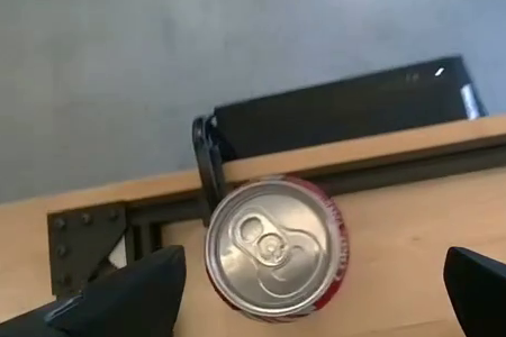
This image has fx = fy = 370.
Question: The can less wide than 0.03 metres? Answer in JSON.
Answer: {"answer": false}

